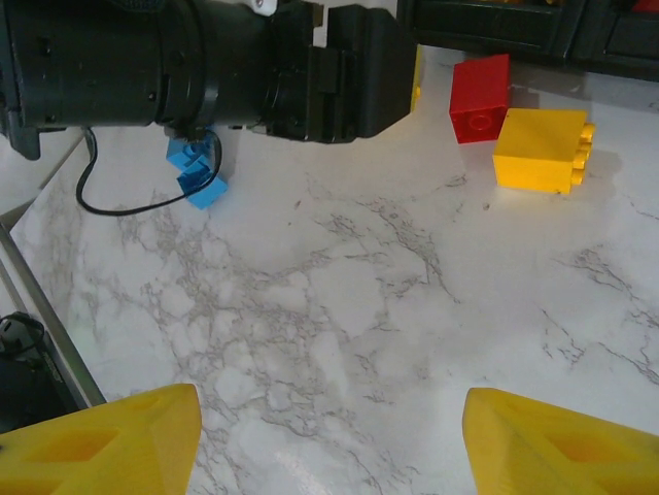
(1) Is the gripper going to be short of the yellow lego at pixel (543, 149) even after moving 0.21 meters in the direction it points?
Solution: No
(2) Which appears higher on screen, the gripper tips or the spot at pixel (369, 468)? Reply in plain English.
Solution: The gripper tips are higher in the photo.
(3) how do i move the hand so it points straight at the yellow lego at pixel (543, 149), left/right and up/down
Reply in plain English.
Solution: Just 0.107 meters right and 0.033 meters up.
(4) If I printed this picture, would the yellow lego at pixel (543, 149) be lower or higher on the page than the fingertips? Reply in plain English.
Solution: The yellow lego at pixel (543, 149) is higher in the picture.
